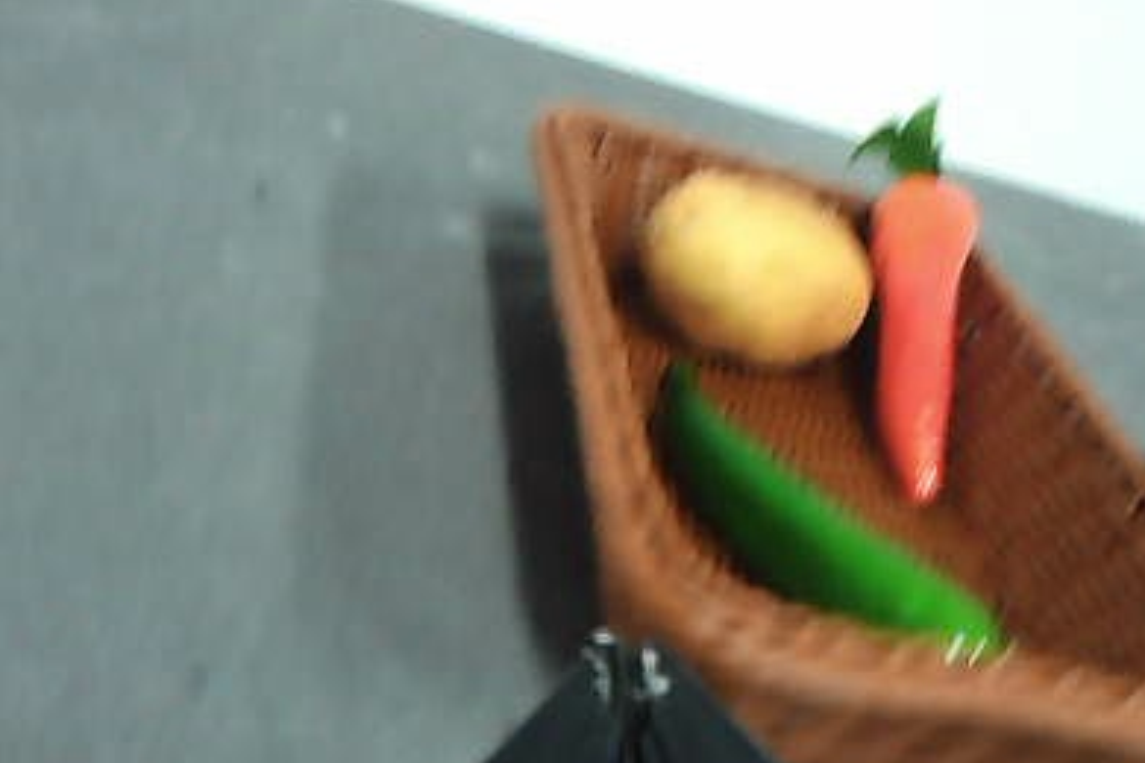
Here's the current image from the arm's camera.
If a person carried the wicker basket @ (1120, 708) to the carrot, would they be moving it farther from the camera or closer to the camera?
Answer:
farther
hey, quick one: if someone slid the potato over to the wicker basket @ (1120, 708), would it be getting closer to the camera or farther from it?
Answer:
closer
Could you check if the wicker basket @ (1120, 708) is to the left or right of the potato in this image?
Answer:
right
Taking the pepper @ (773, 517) as the reference point, is the wicker basket @ (1120, 708) to the right or to the left in the picture?
Answer:
right
width of the potato more than 110 millimeters?
Answer:
no
